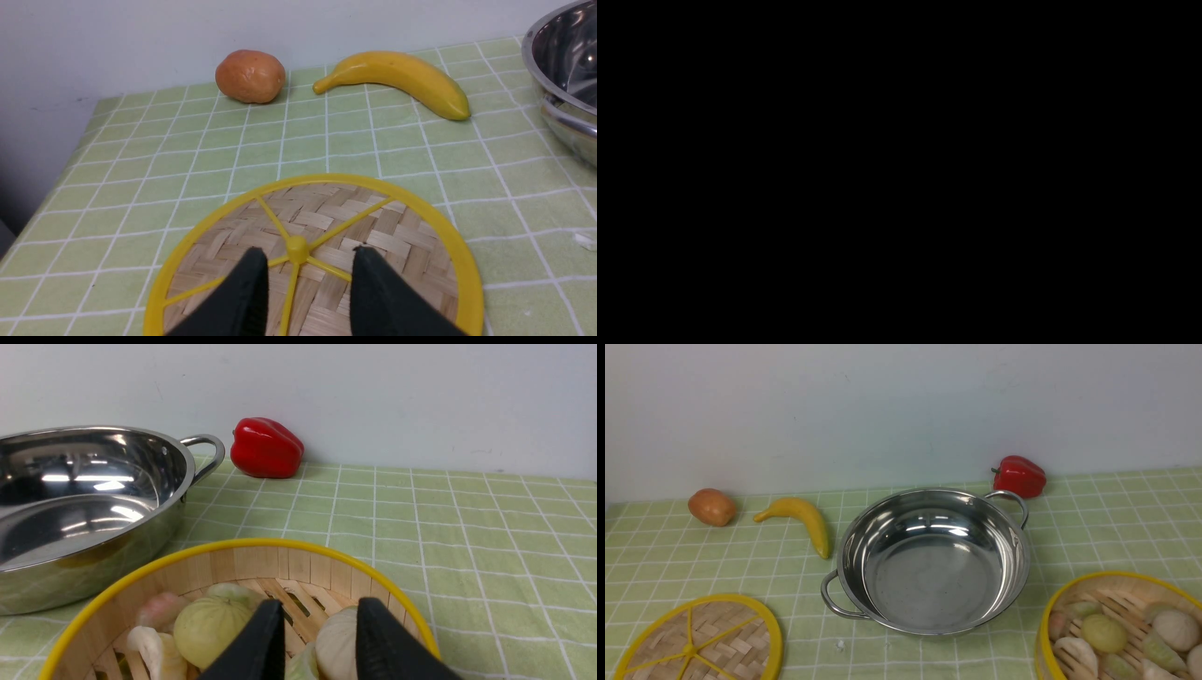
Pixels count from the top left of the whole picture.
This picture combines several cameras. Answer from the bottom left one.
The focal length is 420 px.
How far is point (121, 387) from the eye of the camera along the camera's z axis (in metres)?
0.528

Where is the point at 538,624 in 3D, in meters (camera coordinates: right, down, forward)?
(0.169, 0.077, 0.310)

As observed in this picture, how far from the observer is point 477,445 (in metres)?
0.505

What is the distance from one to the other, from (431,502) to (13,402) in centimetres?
55.2

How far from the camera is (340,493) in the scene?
473 mm

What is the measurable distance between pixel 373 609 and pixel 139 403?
52.3 centimetres

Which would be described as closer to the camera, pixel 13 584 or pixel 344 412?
pixel 13 584

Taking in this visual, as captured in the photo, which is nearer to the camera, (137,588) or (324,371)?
(137,588)

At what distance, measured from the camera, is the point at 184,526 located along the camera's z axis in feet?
1.379

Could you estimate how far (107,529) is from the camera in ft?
1.365

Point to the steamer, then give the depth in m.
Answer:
(280,561), 0.322 m

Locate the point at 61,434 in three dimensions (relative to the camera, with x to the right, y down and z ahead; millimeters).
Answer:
(-255, -88, 442)

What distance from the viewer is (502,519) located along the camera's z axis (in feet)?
1.395

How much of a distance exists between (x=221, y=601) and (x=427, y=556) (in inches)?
7.91

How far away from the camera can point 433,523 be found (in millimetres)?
420

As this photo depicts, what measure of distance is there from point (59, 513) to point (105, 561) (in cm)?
17.0

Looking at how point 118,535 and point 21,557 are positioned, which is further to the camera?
point 21,557

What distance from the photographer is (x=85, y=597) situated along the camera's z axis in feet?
1.053
